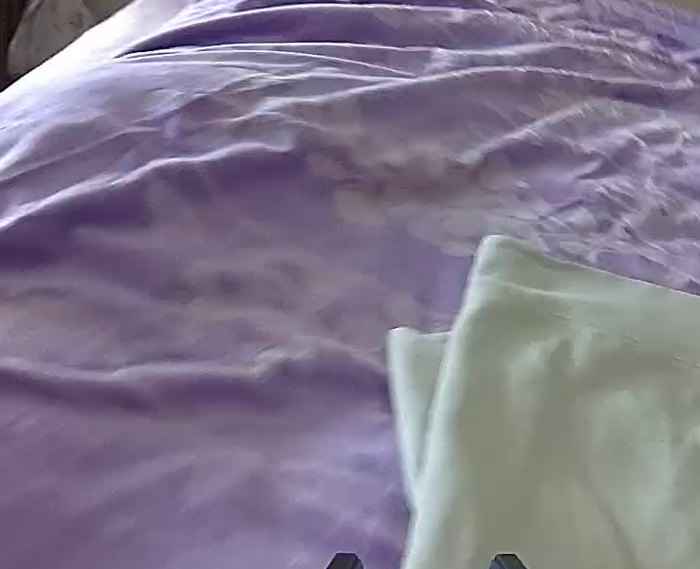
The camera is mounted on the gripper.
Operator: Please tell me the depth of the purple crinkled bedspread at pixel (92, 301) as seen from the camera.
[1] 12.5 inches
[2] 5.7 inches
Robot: 1
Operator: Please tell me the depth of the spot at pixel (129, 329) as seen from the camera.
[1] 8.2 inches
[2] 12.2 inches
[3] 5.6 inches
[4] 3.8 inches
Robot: 2
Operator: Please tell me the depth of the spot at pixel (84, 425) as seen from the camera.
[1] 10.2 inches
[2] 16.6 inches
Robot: 1
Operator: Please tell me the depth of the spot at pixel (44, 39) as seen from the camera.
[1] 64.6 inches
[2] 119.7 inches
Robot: 1
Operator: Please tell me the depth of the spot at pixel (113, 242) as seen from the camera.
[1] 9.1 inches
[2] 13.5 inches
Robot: 2
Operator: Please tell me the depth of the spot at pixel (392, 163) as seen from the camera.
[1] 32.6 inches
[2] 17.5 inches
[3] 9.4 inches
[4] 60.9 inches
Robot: 2
